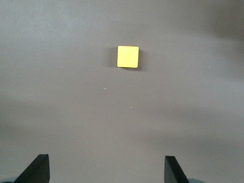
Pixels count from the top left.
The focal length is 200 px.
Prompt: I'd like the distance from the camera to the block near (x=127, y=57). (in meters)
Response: approx. 0.472 m

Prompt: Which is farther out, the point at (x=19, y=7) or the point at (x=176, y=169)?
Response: the point at (x=19, y=7)

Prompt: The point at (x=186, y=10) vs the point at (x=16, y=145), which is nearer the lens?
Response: the point at (x=186, y=10)

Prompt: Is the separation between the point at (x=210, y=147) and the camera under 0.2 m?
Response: no

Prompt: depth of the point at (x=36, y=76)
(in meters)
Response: approx. 0.533 m

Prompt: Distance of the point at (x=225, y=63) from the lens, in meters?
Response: approx. 0.507 m

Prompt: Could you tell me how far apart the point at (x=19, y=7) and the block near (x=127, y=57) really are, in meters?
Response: approx. 0.312 m

